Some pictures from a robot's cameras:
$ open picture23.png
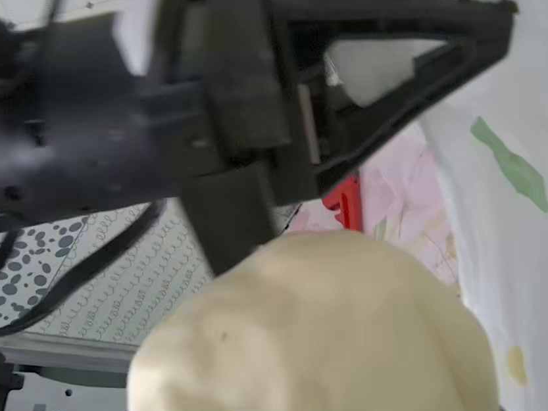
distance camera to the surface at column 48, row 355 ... 73.7 cm.
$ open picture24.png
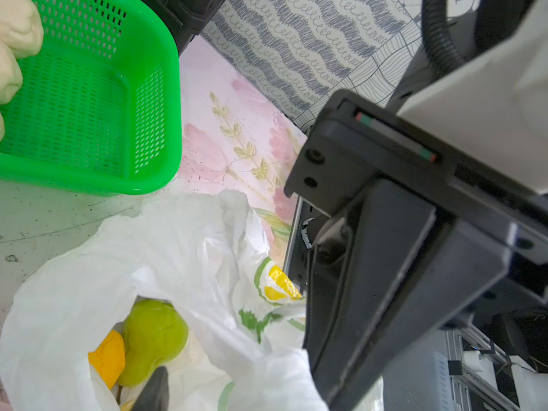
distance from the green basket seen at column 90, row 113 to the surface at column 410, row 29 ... 57.2 cm.
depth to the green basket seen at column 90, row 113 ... 36.4 cm.
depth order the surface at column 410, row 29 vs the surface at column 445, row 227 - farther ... The surface at column 410, row 29.
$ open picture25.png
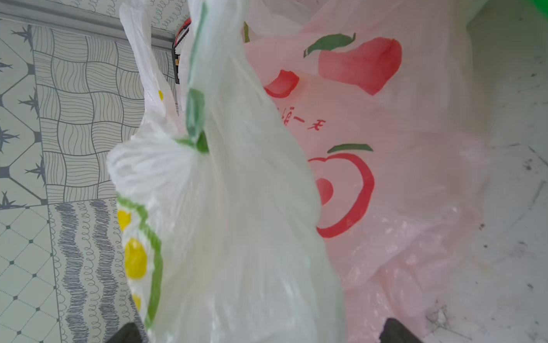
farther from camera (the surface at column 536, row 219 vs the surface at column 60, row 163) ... The surface at column 60, row 163.
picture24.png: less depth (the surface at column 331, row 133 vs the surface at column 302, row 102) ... The surface at column 331, row 133.
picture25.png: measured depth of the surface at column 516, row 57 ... 18.5 cm.
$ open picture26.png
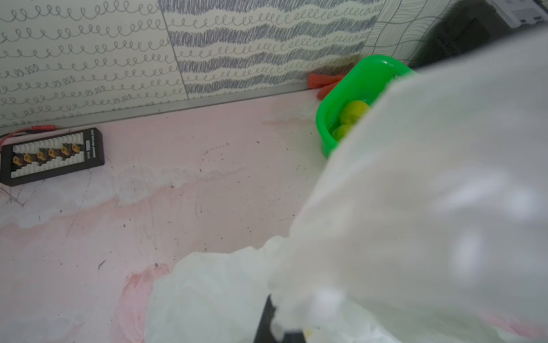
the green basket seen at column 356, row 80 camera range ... 48.4 cm.
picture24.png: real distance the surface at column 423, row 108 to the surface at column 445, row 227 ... 3.8 cm.
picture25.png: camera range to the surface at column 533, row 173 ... 18.1 cm.
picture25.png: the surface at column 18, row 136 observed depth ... 43.7 cm.
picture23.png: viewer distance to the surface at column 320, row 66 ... 11.9 cm.
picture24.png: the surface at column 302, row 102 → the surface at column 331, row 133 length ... 66.4 cm.
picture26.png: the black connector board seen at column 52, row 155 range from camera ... 40.9 cm.
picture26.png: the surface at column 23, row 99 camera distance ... 41.9 cm.
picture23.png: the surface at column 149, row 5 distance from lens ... 9.6 cm.
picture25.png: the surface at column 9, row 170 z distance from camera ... 42.5 cm.
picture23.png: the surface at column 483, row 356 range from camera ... 8.2 cm.
